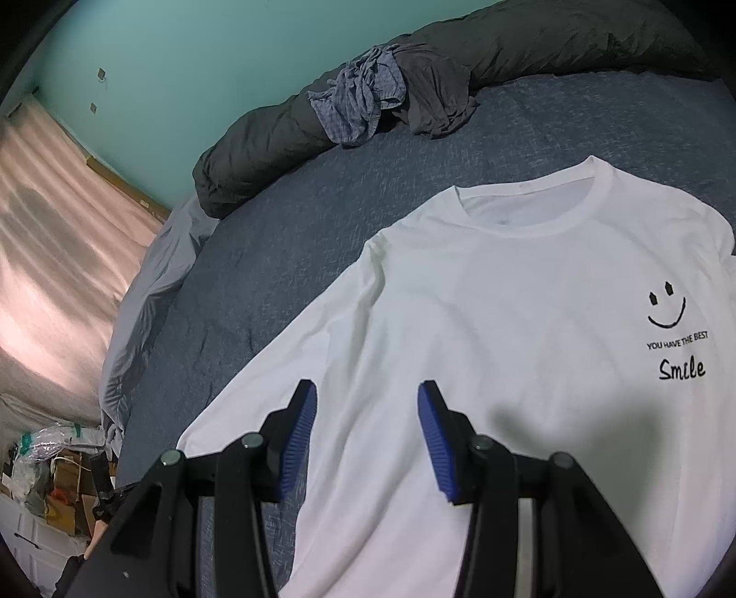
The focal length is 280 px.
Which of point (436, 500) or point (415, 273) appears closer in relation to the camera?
point (436, 500)

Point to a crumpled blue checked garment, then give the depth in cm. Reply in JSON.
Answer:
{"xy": [363, 101], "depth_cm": 48.1}

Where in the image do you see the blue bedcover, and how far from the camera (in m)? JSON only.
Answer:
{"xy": [285, 239], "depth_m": 0.534}

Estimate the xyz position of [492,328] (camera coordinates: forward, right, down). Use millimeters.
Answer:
(208, 99, 10)

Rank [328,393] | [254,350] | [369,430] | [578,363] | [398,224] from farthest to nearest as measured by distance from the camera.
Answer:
1. [254,350]
2. [398,224]
3. [328,393]
4. [369,430]
5. [578,363]

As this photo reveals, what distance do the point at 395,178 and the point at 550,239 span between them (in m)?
0.280

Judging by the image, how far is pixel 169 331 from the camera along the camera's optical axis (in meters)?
0.687

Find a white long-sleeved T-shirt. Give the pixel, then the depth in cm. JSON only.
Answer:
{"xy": [506, 322], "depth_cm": 20.4}

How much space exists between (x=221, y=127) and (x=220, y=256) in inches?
27.26

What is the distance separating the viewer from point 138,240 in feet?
4.211

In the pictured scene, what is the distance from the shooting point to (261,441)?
0.078 meters

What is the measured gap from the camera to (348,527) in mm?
185

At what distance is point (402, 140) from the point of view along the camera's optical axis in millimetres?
481

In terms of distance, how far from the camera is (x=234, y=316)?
1.582 feet

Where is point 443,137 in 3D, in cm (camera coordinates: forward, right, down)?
(41.1, 13.3, -31.2)

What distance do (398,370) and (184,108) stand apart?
1374 millimetres

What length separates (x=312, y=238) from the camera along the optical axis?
0.457 meters

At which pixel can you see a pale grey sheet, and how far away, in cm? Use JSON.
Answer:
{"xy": [152, 275], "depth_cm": 89.8}

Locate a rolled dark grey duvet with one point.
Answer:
(483,50)

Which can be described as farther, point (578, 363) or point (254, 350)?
point (254, 350)

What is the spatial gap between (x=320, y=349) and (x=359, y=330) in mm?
50

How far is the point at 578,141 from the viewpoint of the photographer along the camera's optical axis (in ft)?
0.793
